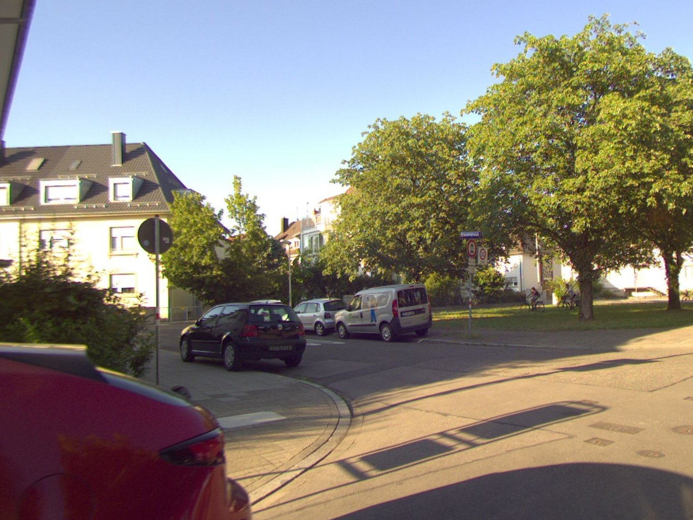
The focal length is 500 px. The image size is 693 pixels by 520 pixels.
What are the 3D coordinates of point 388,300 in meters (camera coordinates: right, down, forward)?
(1.46, 1.32, 17.04)

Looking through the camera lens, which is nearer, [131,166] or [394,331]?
[394,331]

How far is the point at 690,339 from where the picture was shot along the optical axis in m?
12.9

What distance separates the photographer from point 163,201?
117 feet

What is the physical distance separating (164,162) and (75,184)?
765cm

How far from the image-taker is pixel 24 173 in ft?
131

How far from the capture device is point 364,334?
19.3 metres

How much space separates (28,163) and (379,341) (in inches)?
1459

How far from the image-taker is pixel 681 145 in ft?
53.1

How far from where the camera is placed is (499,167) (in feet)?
65.3

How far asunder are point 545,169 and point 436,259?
20.2 feet

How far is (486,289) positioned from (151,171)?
97.8ft

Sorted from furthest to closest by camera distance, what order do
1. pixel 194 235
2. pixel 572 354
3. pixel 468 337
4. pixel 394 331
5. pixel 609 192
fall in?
pixel 194 235, pixel 609 192, pixel 394 331, pixel 468 337, pixel 572 354

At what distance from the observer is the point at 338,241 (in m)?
24.8

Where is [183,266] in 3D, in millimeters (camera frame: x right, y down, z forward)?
(-9800, 374, 31448)

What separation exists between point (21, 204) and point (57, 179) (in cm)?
286

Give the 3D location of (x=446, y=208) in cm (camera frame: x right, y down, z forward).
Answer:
(478, -237, 2380)

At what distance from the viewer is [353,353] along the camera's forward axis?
12317 mm

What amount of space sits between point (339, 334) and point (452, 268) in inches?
403

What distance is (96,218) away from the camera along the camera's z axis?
120 ft

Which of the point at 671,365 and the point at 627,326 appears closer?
the point at 671,365

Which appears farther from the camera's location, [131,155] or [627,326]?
[131,155]

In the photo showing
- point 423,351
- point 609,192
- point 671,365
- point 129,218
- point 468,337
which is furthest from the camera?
point 129,218
